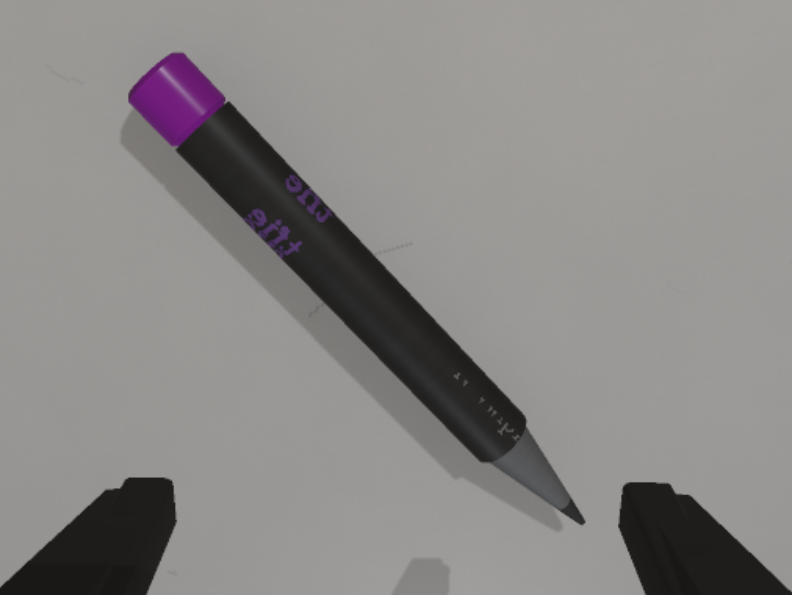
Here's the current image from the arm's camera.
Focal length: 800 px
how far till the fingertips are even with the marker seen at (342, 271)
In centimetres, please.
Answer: 4.2 cm
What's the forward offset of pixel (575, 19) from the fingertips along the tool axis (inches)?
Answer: 2.2 in
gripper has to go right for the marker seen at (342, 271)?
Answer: no
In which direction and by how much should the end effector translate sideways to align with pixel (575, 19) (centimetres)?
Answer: 3.2 cm to the right
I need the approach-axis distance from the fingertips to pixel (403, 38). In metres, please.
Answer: 0.056 m
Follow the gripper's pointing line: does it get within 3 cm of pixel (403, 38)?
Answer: no
